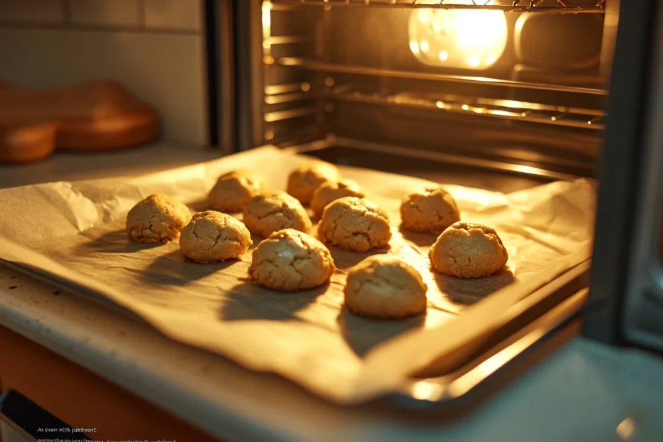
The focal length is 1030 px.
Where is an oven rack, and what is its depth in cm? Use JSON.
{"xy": [437, 104], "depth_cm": 120.9}
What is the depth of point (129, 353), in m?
0.797
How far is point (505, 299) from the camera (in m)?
0.843
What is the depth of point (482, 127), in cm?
120.9
